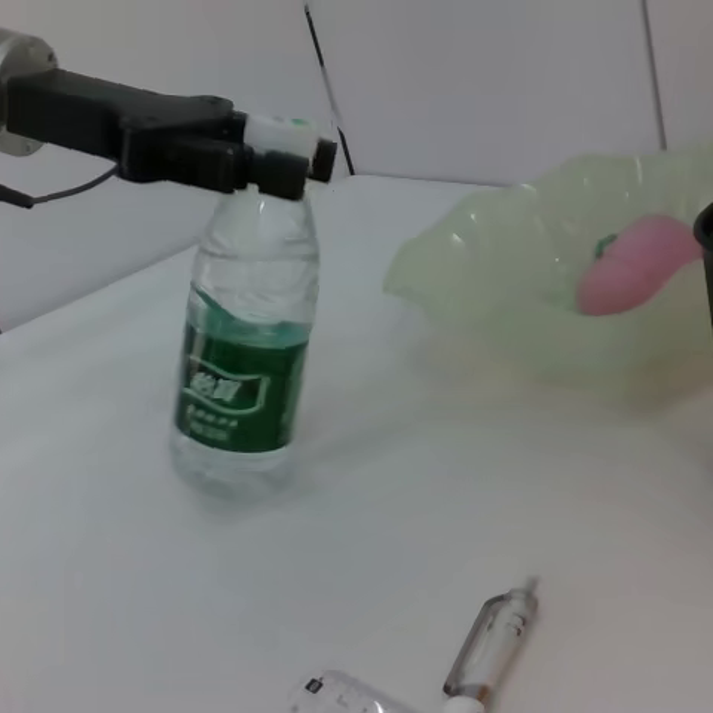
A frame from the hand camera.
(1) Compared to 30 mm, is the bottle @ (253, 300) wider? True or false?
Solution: true
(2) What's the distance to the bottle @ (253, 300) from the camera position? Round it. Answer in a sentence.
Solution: The bottle @ (253, 300) appears at a camera distance of 39 cm.
